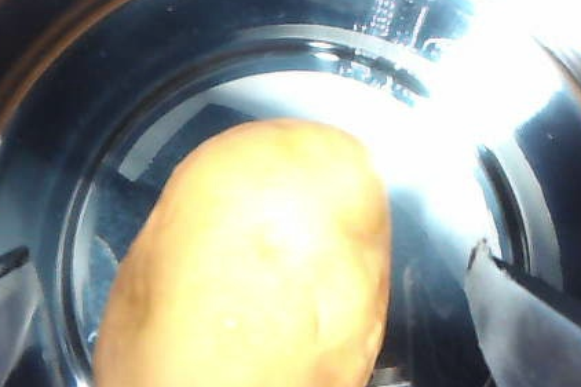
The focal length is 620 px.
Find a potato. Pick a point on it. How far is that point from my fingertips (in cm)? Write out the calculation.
Where the fingertips would meet: pixel (252, 264), depth ≈ 13.4 cm
Potato: pixel (249, 291), depth ≈ 11.1 cm
Ahead = object depth − fingertip depth = 11.1 − 13.4 = -2.3 cm
Right of the fingertips ≈ -0.1 cm
Down from the fingertips ≈ 0.0 cm
Total distance = √(ahead² + right² + down²) = √((-2.3)² + (-0.1)² + 0.0²) = 2.3 cm
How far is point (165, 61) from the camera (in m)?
0.193
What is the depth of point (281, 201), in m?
0.116
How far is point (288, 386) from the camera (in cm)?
10.8
